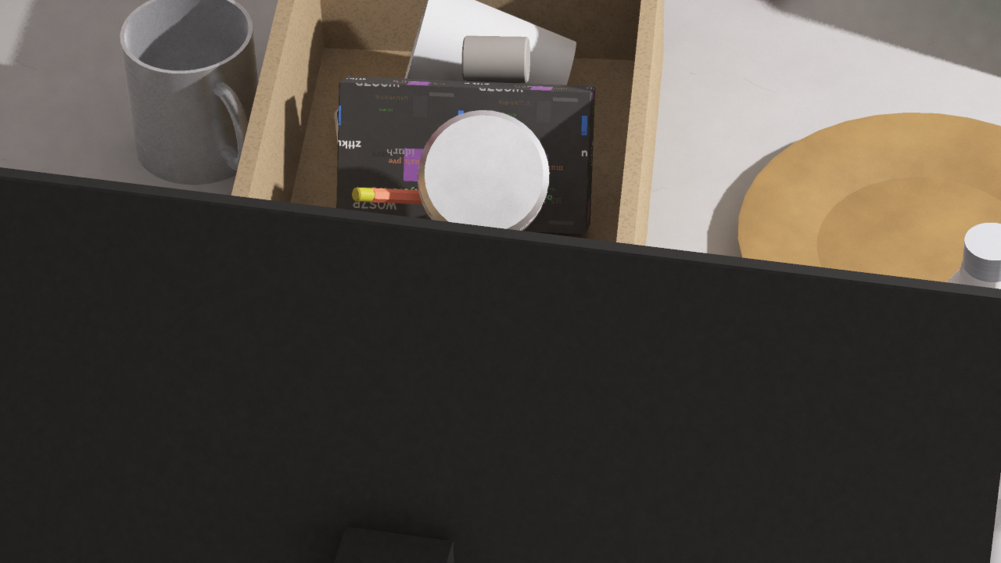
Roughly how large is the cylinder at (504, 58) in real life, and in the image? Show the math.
Real size: about 4.6 cm
Opposite edges: (461, 58), (529, 59)
Apparent size = sqrt((529 - 461)^2 + (59 - 58)^2) = 68 px
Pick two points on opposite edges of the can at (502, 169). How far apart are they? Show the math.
Real size: about 8.3 cm
Opposite edges: (420, 160), (548, 175)
Apparent size = sqrt((548 - 420)^2 + (175 - 160)^2) = 129 px
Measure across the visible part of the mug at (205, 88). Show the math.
Real size: about 9.0 cm
Opposite edges: (128, 97), (257, 83)
Apparent size = sqrt((257 - 128)^2 + (97 - 83)^2) = 130 px
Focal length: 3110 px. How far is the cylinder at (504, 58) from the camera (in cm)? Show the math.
Distance from the camera = focal length * real size / apparent size = 3110 * 4.6 / 68 = 210.4 cm
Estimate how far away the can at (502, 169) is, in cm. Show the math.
Distance from the camera = focal length * real size / apparent size = 3110 * 8.3 / 129 = 200.1 cm
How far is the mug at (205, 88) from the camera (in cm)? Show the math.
Distance from the camera = focal length * real size / apparent size = 3110 * 9.0 / 130 = 215.3 cm
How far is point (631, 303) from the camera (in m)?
1.420
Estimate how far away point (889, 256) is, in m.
2.105
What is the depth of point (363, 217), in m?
1.423
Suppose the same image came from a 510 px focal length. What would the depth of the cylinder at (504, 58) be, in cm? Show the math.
Distance from the camera = focal length * real size / apparent size = 510 * 4.6 / 68 = 34.5 cm
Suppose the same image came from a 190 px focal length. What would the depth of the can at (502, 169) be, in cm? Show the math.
Distance from the camera = focal length * real size / apparent size = 190 * 8.3 / 129 = 12.2 cm
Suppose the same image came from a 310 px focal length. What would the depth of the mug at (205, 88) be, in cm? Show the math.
Distance from the camera = focal length * real size / apparent size = 310 * 9.0 / 130 = 21.5 cm
